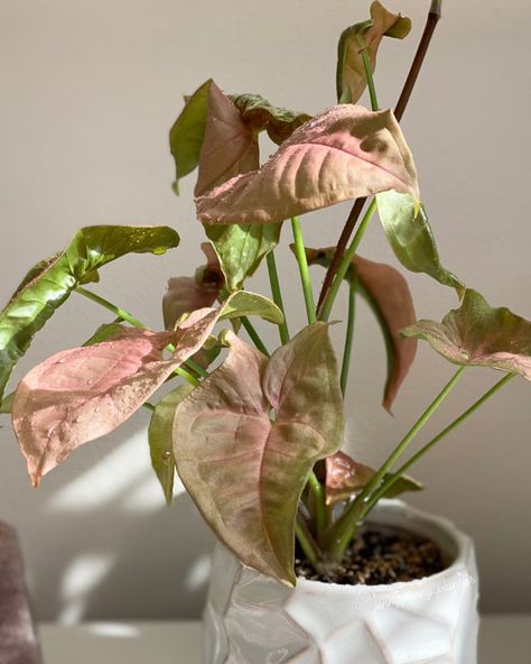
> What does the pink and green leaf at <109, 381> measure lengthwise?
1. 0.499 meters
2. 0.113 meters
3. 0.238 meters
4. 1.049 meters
2
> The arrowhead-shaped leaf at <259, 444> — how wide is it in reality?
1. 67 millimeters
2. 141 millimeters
1
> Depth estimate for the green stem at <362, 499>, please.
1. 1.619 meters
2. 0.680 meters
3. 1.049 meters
2
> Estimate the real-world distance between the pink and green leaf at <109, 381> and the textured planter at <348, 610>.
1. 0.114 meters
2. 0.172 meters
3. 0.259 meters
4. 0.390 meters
2
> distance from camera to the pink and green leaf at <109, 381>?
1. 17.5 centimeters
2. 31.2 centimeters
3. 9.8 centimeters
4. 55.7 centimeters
4
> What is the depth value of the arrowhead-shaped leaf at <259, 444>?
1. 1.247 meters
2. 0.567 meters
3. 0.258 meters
2
